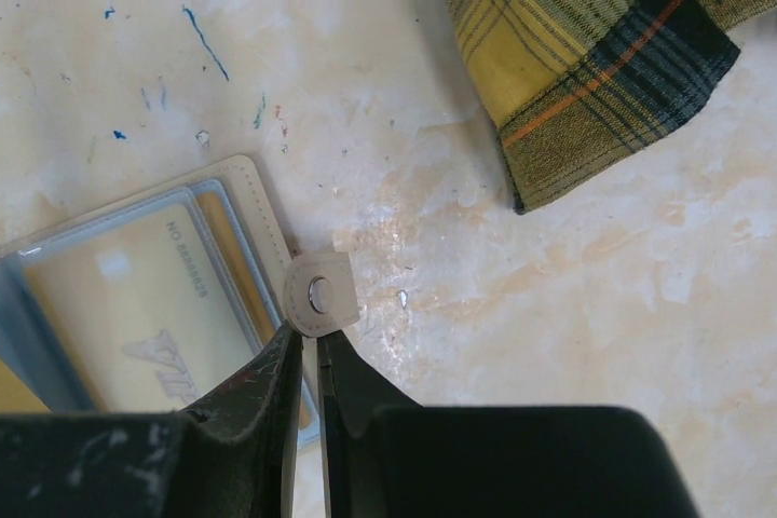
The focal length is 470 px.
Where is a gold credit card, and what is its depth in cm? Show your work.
Location: (126, 288)
Edges: (65, 348), (219, 278)
Size in pixels = sqrt((219 - 65)^2 + (348 - 278)^2) = 169 px
True size: about 5.7 cm
Distance = focal length * true size / size in pixels = 470 * 5.7 / 169 = 15.9 cm
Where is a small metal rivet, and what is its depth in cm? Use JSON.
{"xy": [321, 286], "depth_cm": 14.6}
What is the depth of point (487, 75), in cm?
12.9
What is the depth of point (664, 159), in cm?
16.4
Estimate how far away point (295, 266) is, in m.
0.147
